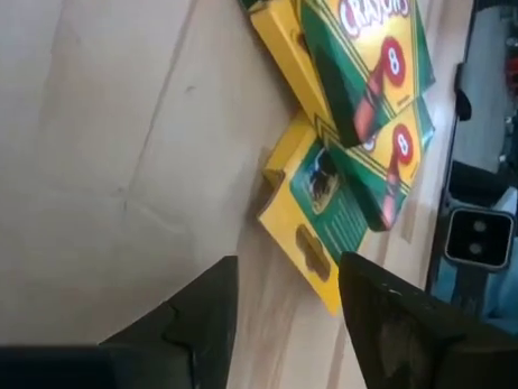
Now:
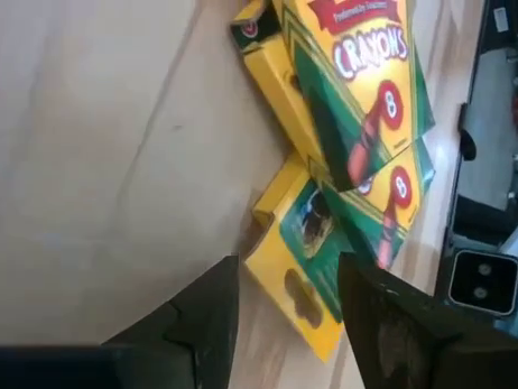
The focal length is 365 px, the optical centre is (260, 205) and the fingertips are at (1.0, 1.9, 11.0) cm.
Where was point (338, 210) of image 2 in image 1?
[343, 167]
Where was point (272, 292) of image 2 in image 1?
[284, 246]
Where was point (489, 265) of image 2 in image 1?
[484, 222]
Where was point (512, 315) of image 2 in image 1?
[505, 269]
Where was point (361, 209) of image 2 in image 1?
[366, 165]
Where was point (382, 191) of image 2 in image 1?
[386, 148]
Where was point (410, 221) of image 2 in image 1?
[412, 177]
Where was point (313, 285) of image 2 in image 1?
[321, 240]
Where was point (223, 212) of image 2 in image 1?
[235, 171]
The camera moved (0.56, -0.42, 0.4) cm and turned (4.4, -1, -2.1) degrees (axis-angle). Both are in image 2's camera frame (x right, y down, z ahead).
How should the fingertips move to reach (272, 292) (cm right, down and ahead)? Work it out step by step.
Same point in image 1: (284, 246)
Lens distortion: small
Corrected for the turn = (284, 246) rotated by (-4.4, 1, 2.1) degrees = (289, 276)
Parallax in x = 289 − 272 = 17 px
Pixels from centre = 289 − 260 = 29 px
Depth = (focal length × move right − pixels from centre × move ahead) / parallax = (365 × 0.56 − 29 × 0.4) / 17 = (204.4 − 11.6) / 17 = 192.8 / 17 = 11.3 cm
Right of the camera = (x − centre x) × depth / focal length = (272 − 260) × 11.3 / 365 = 0.4 cm
Down from the camera = (y − centre y) × depth / focal length = (292 − 205) × 11.3 / 365 = 2.7 cm
Offset = (right, down, depth) − fingertips = (0.4, 2.7, 11.3) − (1.0, 1.9, 11.0) = (-0.6, 0.8, 0.3) cm
If I closed now, would that point be between the fingertips? yes
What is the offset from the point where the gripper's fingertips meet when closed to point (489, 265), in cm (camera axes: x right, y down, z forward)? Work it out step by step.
Same point in image 1: (484, 222)
Lens distortion: small
Corrected for the turn = (484, 222) rotated by (-4.4, 1, 2.1) degrees = (493, 259)
Parallax in y = 259 − 265 = -6 px, too small to triangulate
Depth by eye ≈ 27.1 cm
Right of the camera ≈ 17.2 cm
Down from the camera ≈ 4.5 cm
Offset = (right, down, depth) − fingertips = (17.2, 4.5, 27.1) − (1.0, 1.9, 11.0) = (16.2, 2.6, 16.1) cm
If I closed now, would that point be between the fingertips? no
